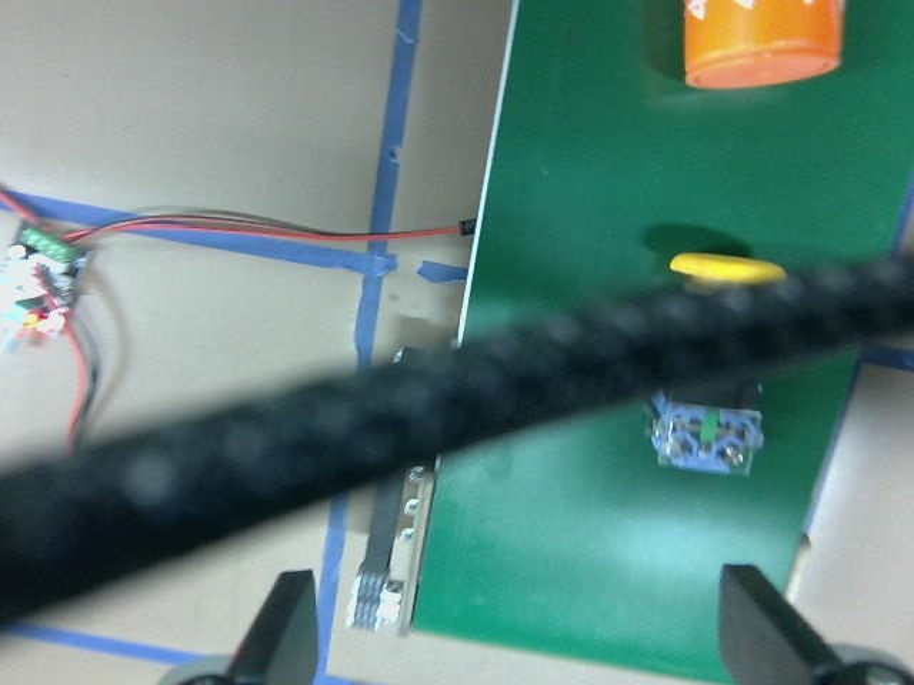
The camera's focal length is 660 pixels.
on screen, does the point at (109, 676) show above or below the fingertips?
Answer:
below
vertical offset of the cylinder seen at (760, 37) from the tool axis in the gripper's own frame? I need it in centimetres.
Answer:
up: 14.7 centimetres
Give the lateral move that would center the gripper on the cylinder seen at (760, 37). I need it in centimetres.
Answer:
right: 8.0 centimetres
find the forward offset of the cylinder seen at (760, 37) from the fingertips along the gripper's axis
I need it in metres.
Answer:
0.062 metres
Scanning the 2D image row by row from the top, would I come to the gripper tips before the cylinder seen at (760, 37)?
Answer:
no
